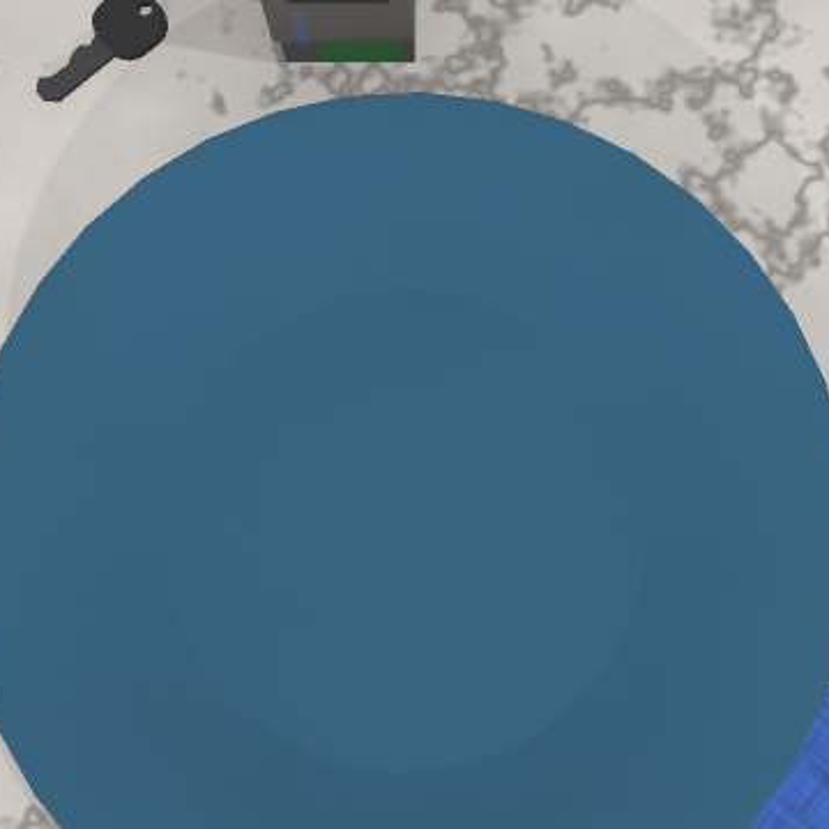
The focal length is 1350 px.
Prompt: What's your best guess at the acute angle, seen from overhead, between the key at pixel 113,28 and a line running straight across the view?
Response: 41 deg

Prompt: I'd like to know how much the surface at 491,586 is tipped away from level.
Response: 0 deg

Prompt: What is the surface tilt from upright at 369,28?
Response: 0 deg

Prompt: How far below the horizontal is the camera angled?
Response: 80 deg

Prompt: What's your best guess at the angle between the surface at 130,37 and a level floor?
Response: 0 deg

